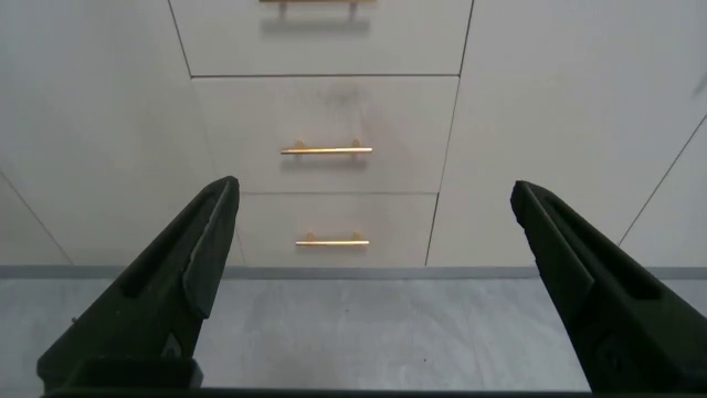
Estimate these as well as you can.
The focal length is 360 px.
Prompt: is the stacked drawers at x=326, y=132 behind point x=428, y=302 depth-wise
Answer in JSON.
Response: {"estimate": false}

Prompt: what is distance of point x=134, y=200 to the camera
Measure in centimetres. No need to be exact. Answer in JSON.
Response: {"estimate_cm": 69}

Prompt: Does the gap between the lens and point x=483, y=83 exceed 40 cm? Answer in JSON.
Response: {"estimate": true}

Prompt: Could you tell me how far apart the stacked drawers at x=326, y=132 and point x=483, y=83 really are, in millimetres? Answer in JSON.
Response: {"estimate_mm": 247}

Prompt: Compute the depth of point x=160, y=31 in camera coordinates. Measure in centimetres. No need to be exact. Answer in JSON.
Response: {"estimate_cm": 49}

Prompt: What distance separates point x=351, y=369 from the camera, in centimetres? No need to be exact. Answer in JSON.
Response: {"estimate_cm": 72}

